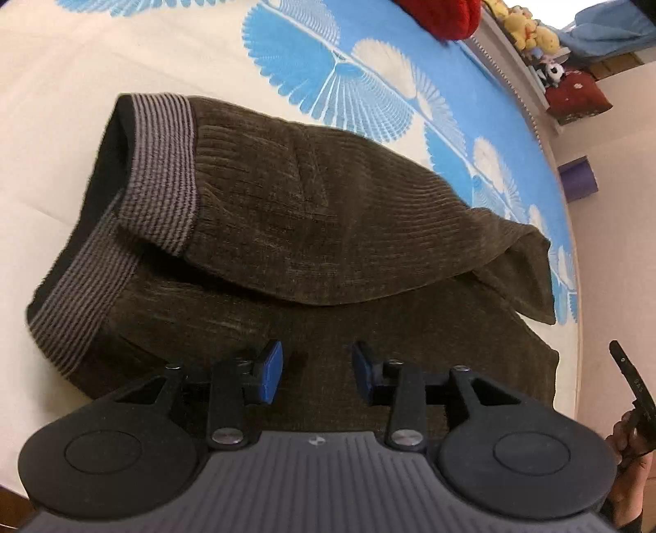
Along the camera's viewing axis, the surface at x=413, y=42 is 50.1 cm out.
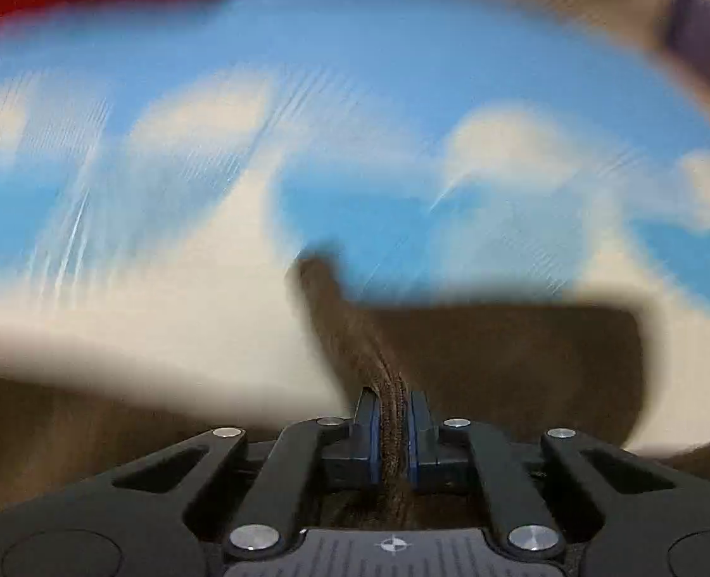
Along the camera's viewing axis, the surface at x=467, y=104 is 49.6 cm out.
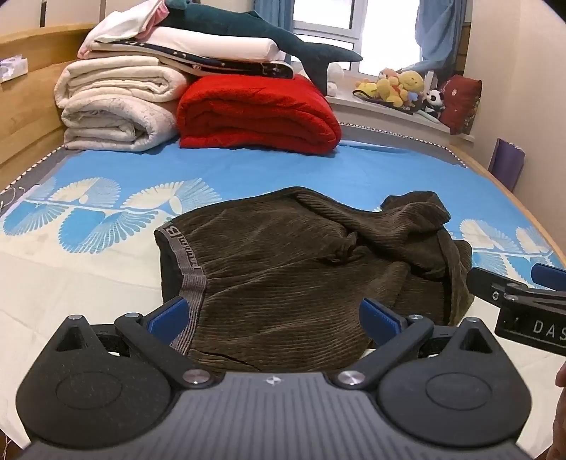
Along the camera's viewing axis, the surface at x=445, y=153 is 121.6 cm out.
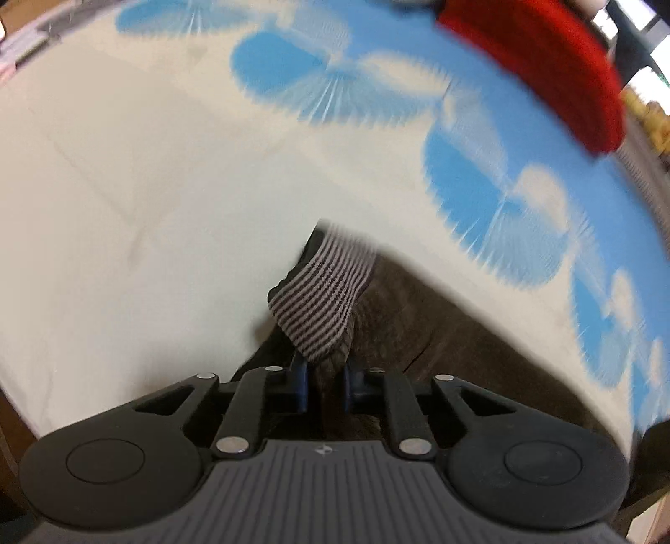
Along the camera's viewing axis, the surface at x=356, y=184 is 29.7 cm out.
